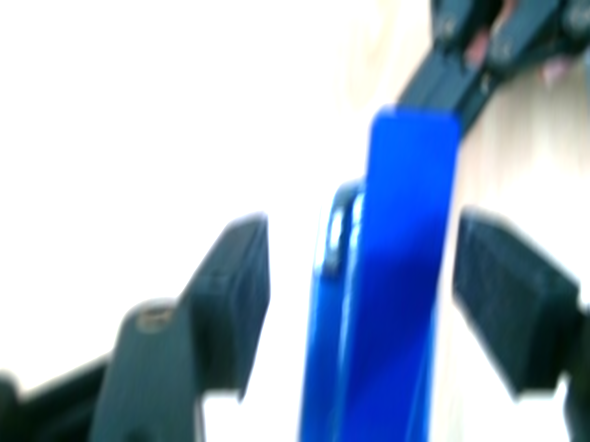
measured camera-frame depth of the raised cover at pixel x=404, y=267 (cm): 10.2
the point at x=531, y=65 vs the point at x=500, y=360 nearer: point at x=500, y=360
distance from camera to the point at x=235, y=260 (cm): 7.9
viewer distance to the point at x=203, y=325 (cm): 7.3
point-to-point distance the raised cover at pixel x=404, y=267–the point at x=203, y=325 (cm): 5.4
